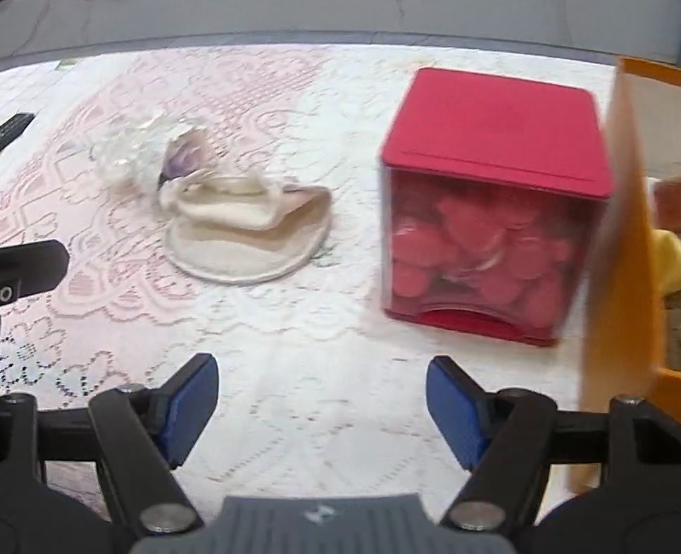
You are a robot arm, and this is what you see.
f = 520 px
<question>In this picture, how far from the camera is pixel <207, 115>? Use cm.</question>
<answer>From where the picture was taken, pixel <207, 115> is about 51.8cm away.</answer>
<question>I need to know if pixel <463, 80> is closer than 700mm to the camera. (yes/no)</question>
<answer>Yes.</answer>
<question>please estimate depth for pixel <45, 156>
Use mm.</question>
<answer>Pixel <45, 156> is at a depth of 506mm.</answer>
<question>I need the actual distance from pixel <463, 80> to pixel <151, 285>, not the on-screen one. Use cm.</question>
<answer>The distance from pixel <463, 80> to pixel <151, 285> is 24.8cm.</answer>
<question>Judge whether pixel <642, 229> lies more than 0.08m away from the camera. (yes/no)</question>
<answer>Yes.</answer>
